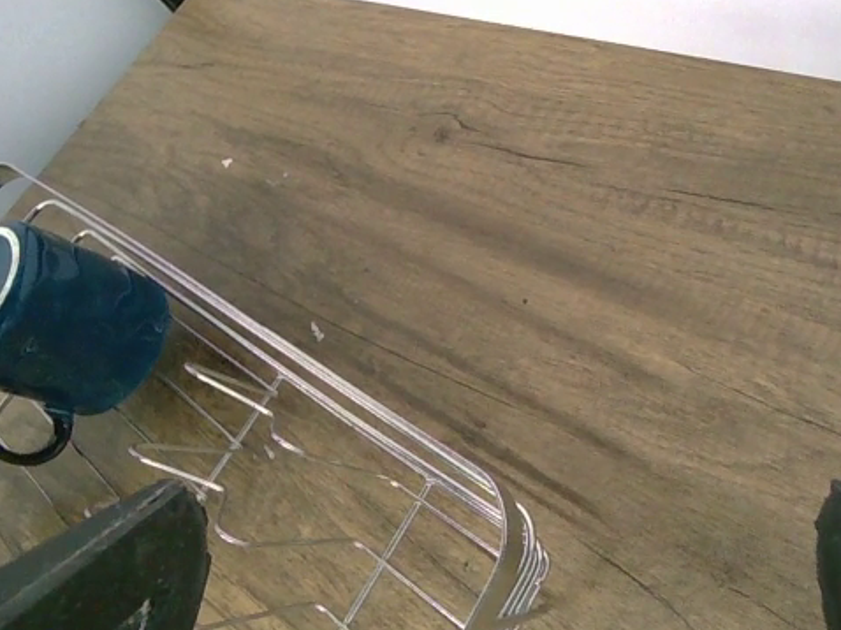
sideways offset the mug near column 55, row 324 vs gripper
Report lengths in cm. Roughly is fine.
left by 24
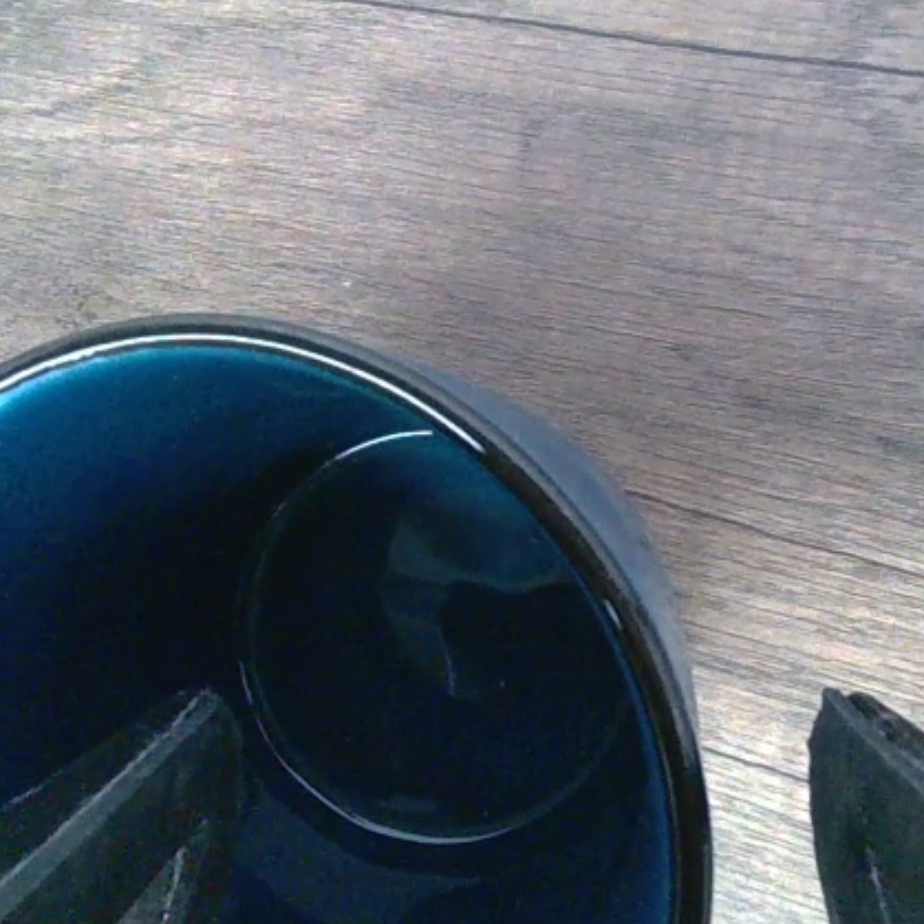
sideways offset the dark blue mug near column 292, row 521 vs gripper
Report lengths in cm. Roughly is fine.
left by 4
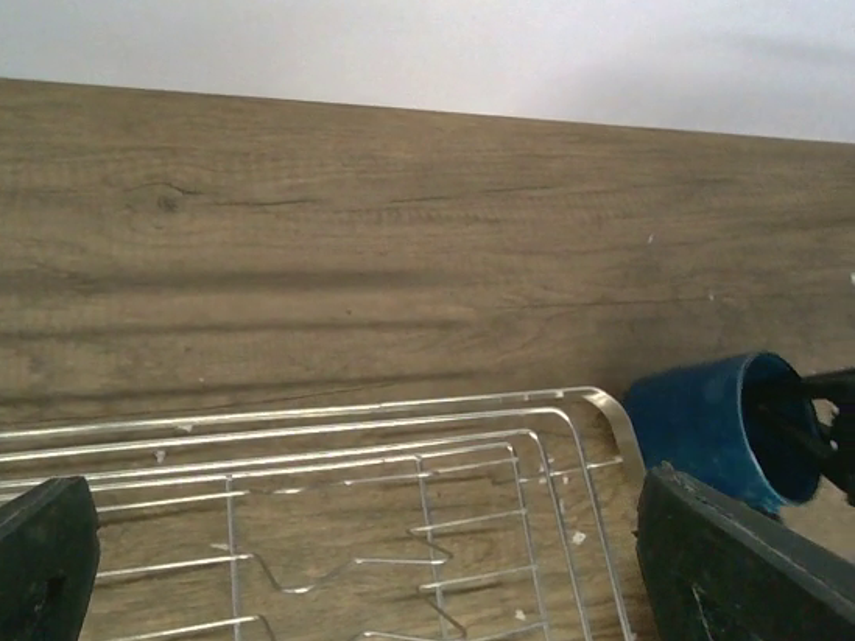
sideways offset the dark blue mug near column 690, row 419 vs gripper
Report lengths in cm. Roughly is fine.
right by 20
